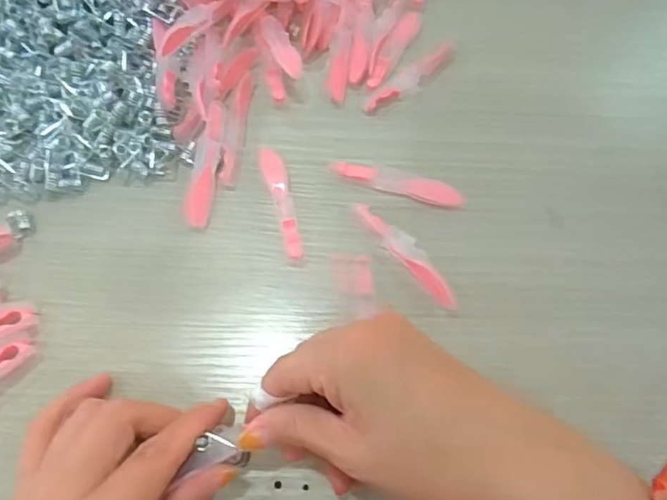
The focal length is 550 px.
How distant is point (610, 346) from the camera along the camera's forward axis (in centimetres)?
28.5

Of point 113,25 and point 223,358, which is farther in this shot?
point 113,25

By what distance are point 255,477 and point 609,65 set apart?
1.087 ft

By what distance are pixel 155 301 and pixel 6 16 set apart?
21.4cm

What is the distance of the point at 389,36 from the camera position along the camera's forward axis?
0.369 m

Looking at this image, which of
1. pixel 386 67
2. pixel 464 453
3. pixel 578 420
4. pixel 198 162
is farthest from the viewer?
pixel 386 67

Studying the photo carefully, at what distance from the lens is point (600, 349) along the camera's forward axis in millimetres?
284

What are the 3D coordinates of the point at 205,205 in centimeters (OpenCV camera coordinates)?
(-7.5, -2.6, 32.4)

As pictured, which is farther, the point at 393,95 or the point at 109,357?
the point at 393,95

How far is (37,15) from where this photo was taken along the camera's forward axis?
1.166 ft

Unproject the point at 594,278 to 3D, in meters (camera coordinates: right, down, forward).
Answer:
(0.145, 0.016, 0.301)

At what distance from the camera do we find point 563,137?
1.101 ft

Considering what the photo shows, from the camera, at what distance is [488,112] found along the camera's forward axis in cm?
34.5

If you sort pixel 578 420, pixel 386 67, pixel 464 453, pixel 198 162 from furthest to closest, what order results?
1. pixel 386 67
2. pixel 198 162
3. pixel 578 420
4. pixel 464 453

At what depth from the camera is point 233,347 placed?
0.957 ft

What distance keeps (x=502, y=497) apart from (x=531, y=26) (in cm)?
31.0

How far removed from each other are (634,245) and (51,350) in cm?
32.6

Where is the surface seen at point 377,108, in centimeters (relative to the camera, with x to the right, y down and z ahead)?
(2.8, -9.1, 35.3)

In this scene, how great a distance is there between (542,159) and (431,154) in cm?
6.7

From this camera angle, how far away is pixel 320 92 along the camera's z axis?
1.174ft

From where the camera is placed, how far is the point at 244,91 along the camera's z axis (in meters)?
0.349

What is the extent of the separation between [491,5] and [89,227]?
12.03 inches

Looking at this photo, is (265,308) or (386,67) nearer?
(265,308)
